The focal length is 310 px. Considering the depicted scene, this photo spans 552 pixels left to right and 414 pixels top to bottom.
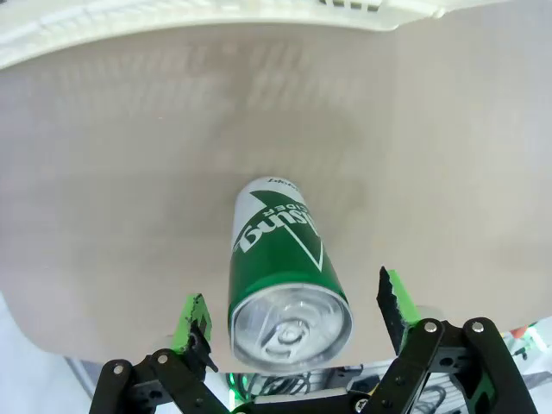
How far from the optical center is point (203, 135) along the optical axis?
218mm

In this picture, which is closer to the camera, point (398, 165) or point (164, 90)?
point (164, 90)

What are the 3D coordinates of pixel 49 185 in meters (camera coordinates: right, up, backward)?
(-0.197, 0.023, -0.219)

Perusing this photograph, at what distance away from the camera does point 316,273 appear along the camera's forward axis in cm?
12.0

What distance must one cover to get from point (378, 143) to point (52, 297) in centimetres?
35.1

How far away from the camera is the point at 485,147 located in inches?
9.36

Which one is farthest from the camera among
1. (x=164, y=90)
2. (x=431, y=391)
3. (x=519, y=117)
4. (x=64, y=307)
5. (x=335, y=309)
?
(x=431, y=391)

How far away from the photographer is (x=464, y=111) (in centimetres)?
22.4

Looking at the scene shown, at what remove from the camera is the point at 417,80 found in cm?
21.2

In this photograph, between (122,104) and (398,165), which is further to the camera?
(398,165)

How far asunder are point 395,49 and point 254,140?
0.13 metres

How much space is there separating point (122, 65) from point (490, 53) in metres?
0.30

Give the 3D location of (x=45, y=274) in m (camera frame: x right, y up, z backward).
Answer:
(-0.237, -0.064, -0.252)

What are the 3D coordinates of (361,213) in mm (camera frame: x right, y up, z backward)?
(70, -1, -252)

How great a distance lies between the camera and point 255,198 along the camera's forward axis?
0.19m

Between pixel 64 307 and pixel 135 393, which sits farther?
pixel 64 307

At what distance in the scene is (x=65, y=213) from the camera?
230mm

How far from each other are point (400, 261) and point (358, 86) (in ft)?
0.53

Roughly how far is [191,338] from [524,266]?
396mm

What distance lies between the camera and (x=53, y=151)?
0.684 ft

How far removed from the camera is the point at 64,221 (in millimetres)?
232

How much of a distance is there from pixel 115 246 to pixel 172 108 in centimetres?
12.9

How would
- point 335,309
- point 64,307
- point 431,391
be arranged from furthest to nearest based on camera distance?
1. point 431,391
2. point 64,307
3. point 335,309
